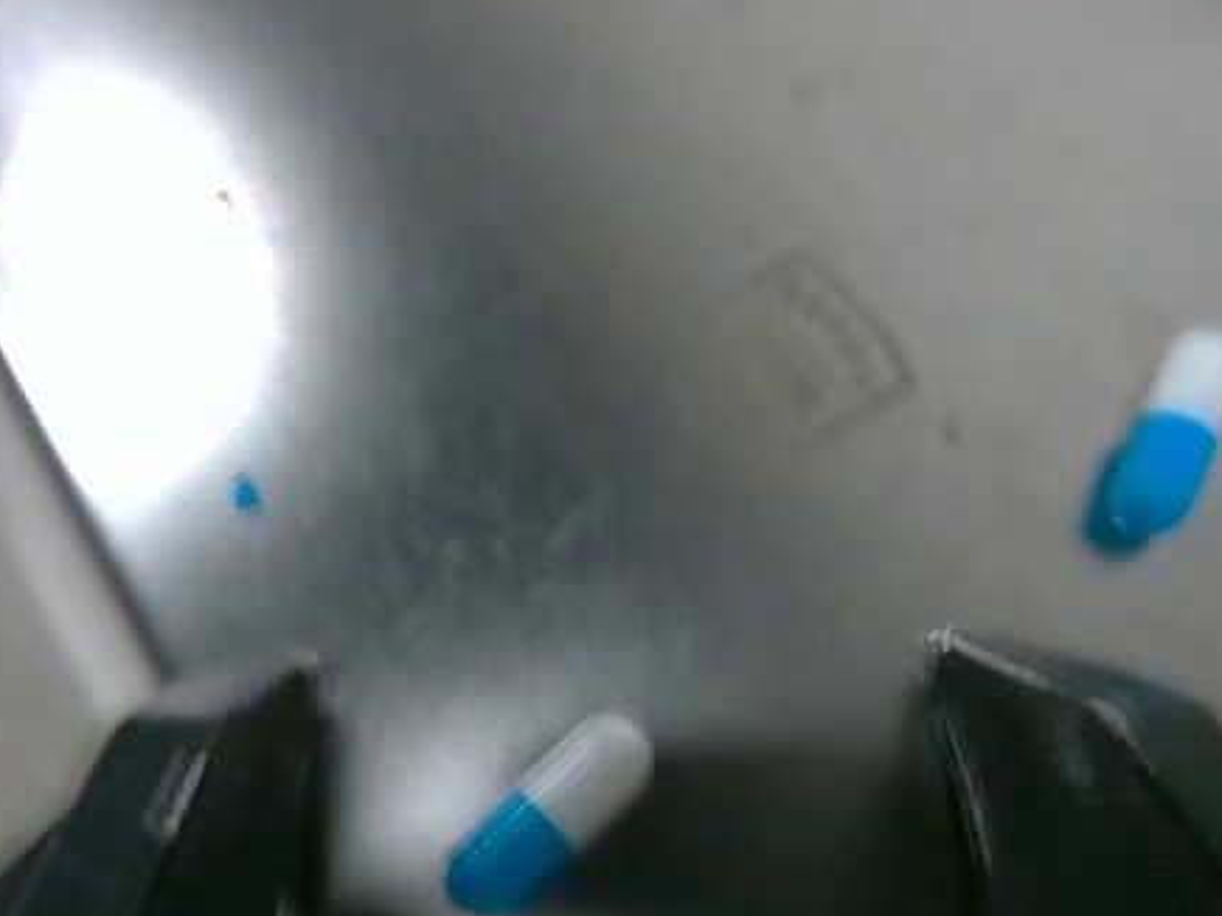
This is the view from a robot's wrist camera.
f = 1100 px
Question: The blue-white capsule: how long?
A: 4.8 cm B: 2.3 cm
Answer: B

